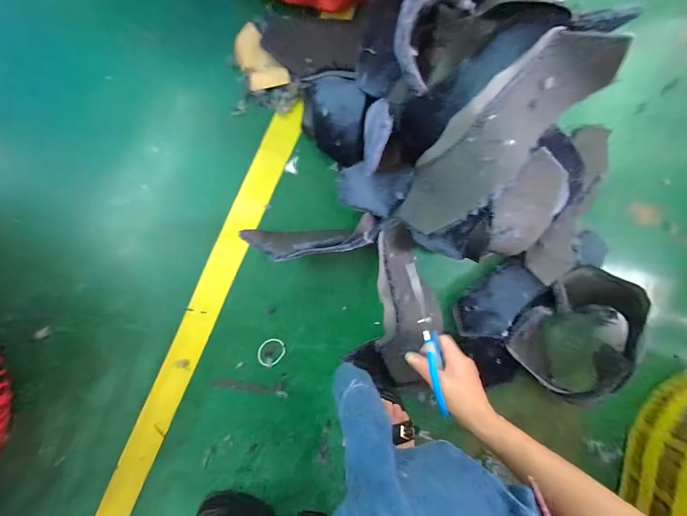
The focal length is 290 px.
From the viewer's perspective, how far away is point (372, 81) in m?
0.438

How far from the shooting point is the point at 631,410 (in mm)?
577

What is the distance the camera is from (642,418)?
1.833 ft

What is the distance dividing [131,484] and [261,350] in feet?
0.963

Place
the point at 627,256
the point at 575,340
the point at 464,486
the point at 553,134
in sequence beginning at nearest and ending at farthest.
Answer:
the point at 464,486 < the point at 553,134 < the point at 575,340 < the point at 627,256

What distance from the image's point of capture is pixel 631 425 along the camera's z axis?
57.2cm

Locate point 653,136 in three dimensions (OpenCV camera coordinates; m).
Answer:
(0.608, -0.237, 0.567)

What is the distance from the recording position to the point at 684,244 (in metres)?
0.577

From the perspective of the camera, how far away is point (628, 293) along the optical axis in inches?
18.95

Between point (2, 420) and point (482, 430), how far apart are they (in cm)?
66.4

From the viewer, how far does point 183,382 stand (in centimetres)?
46.8

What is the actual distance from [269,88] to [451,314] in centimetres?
48.9

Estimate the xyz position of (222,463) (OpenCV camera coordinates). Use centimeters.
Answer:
(-20.3, 34.5, 48.6)

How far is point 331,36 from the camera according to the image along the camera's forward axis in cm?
46.2

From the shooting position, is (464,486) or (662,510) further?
(662,510)

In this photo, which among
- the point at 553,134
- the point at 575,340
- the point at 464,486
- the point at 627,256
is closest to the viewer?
the point at 464,486

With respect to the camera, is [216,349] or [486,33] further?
[216,349]

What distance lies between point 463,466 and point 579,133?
0.619m

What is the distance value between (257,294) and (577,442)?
2.213 feet

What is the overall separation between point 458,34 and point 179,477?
78.7cm

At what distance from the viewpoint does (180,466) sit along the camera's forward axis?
476mm

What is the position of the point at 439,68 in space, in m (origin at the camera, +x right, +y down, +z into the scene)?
(0.127, -0.249, 0.379)

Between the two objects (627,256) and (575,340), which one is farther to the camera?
(627,256)
